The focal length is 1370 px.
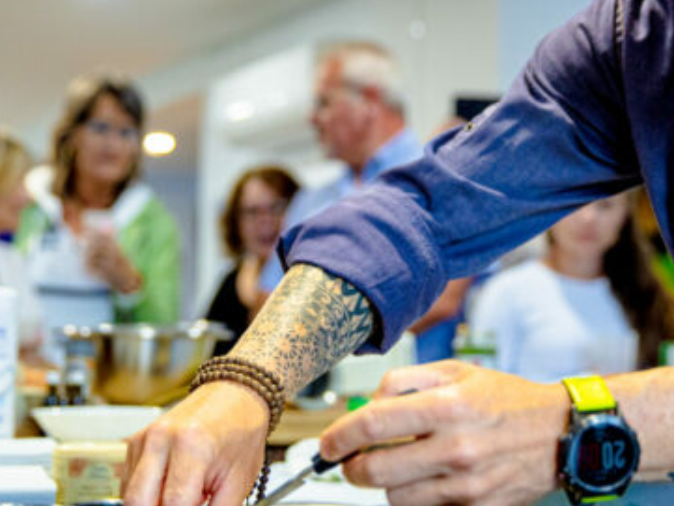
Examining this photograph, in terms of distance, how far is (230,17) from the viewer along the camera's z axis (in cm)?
682

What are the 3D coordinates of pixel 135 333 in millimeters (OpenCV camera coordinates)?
(-267, 106, 1834)

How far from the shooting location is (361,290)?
1028mm

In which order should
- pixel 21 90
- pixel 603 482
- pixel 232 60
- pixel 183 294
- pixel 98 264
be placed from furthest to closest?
pixel 183 294, pixel 21 90, pixel 232 60, pixel 98 264, pixel 603 482

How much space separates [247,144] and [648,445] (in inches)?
249

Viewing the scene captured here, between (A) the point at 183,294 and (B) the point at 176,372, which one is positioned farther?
(A) the point at 183,294

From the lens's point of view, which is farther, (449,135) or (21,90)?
(21,90)

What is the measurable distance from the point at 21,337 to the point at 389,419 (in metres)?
2.05

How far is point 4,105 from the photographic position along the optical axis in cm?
927

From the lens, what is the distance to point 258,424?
898 mm

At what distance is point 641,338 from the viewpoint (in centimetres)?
321

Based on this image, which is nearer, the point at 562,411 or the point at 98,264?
the point at 562,411

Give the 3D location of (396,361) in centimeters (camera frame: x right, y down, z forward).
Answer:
(10, 17, 219)

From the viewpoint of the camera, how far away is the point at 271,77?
6.45m

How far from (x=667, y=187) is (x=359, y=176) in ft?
7.89

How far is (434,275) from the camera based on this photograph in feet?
3.57

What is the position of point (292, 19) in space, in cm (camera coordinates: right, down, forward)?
(-22, -114, 670)

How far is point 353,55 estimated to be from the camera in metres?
3.42

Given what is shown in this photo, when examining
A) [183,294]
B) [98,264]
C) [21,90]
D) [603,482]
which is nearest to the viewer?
[603,482]

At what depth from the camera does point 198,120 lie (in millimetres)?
9121

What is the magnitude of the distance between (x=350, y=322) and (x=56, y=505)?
318 millimetres

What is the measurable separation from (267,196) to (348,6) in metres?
2.41

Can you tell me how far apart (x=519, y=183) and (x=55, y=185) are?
95.6 inches
